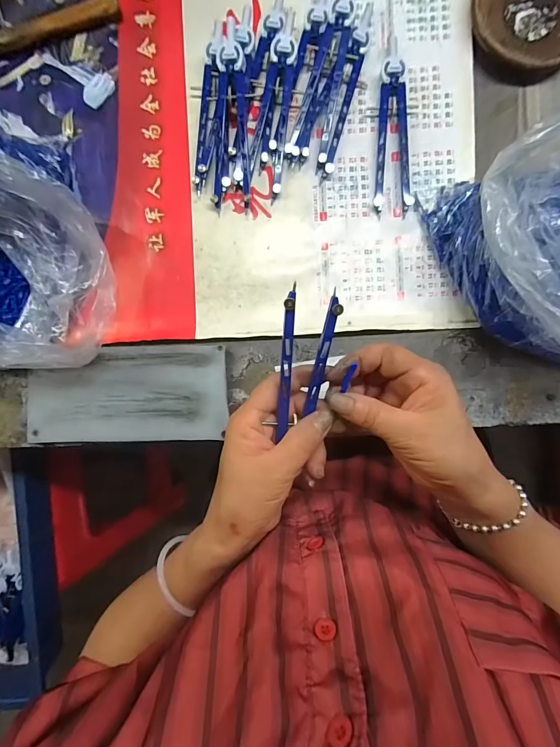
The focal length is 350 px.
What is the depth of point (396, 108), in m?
0.327
